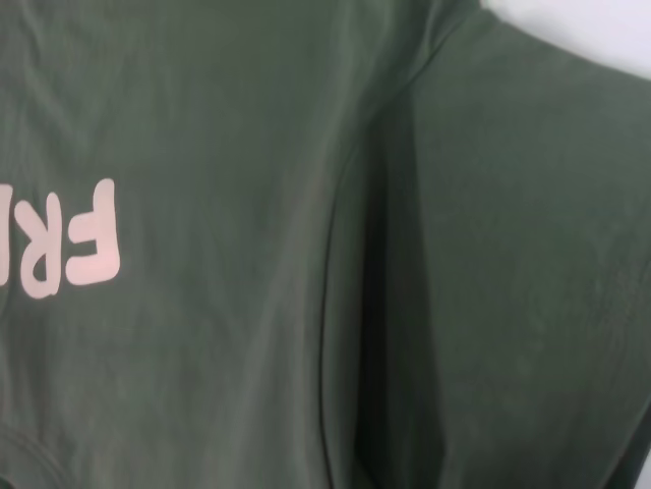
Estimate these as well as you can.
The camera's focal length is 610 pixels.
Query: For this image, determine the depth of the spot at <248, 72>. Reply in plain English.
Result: It's 10.4 in away.
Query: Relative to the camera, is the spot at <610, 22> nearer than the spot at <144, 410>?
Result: Yes
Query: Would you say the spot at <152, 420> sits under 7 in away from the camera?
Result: No
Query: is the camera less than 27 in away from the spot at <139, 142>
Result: Yes
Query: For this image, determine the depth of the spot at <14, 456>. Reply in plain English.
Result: 12.1 in, roughly.
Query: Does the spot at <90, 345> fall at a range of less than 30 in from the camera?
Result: Yes
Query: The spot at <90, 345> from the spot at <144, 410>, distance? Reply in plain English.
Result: Just about 1.8 in.
